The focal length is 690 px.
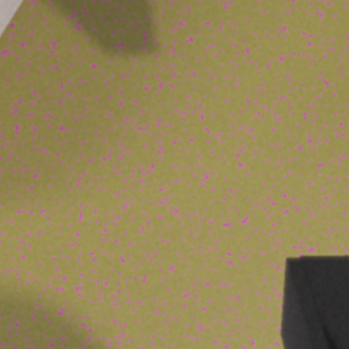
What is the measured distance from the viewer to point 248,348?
0.646ft

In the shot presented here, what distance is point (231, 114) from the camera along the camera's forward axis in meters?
0.19

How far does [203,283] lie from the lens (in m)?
0.19

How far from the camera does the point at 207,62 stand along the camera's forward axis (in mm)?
184

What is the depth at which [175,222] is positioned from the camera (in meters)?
0.19

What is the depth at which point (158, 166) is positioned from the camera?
0.19 meters

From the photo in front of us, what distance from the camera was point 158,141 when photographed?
18.6 cm

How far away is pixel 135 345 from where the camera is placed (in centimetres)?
19.5
